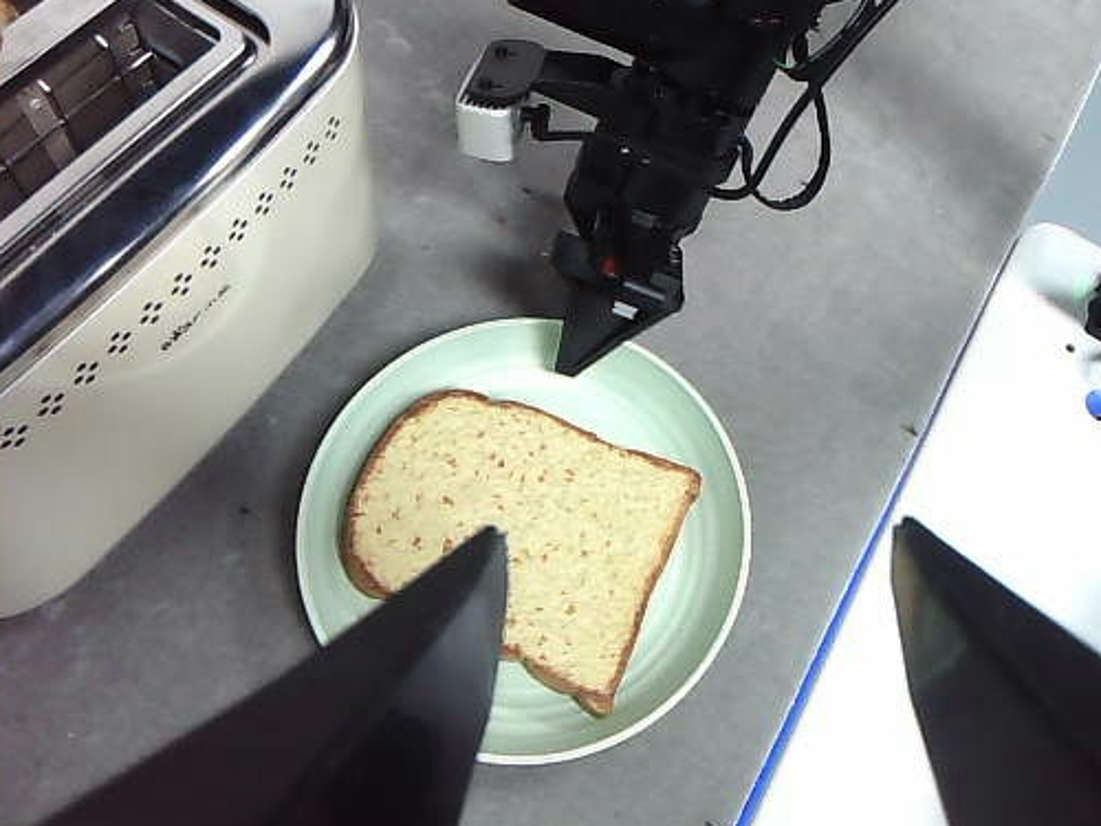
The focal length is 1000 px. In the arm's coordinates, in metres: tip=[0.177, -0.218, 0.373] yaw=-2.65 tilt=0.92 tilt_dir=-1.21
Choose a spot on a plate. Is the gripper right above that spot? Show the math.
Plate: at (718, 507)
Spot straight below the gripper: (563, 818)
Error right in the image: about 0.063 m
Error up in the image: about 0.131 m
Image right, in the arm's axes = (cos(yaw), sin(yaw)) = (cos(-2.65), sin(-2.65)) = (-0.882, -0.472)
Image up, in the arm's axes = (-sin(yaw), cos(yaw)) = (0.472, -0.882)
Move = error right * image right + error up * image up = 0.063 * (-0.882, -0.472) + 0.131 * (0.472, -0.882) = (0.006, -0.145) m
Goal = tip + move = (0.177, -0.218) + (0.006, -0.145) = (0.183, -0.363) m
Length of the move = sqrt(0.006^2 + (-0.145)^2) = 0.145 m
Lined up (within 0.02 m)? 0.145 >= 0.02, so no
